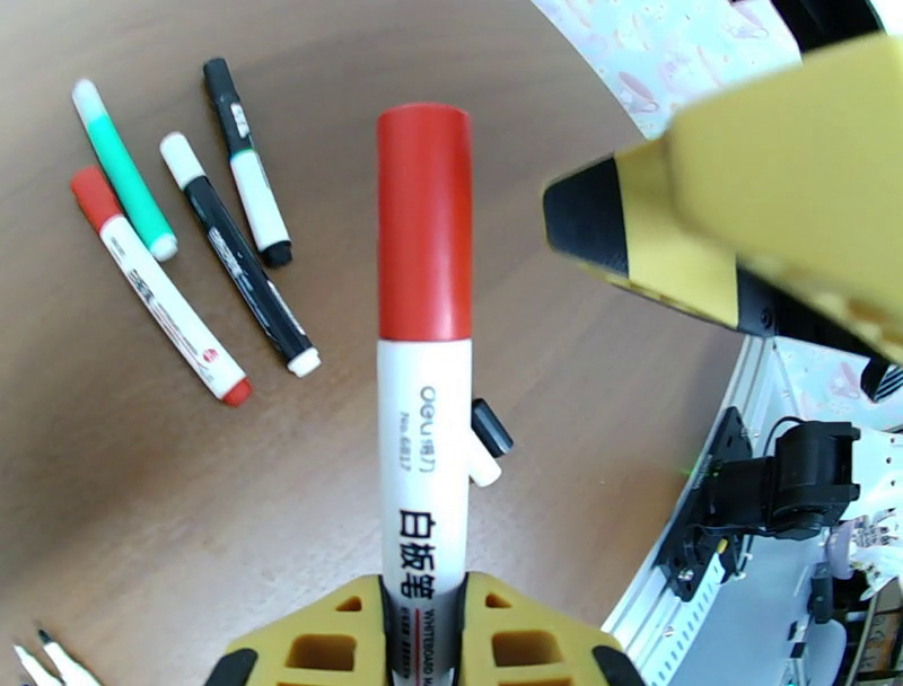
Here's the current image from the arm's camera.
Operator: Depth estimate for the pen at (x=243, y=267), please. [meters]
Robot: 0.204
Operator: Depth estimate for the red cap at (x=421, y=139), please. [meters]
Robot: 0.068
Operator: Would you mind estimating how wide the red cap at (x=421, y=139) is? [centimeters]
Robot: 1.4
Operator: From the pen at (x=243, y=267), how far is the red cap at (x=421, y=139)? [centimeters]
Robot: 16.0
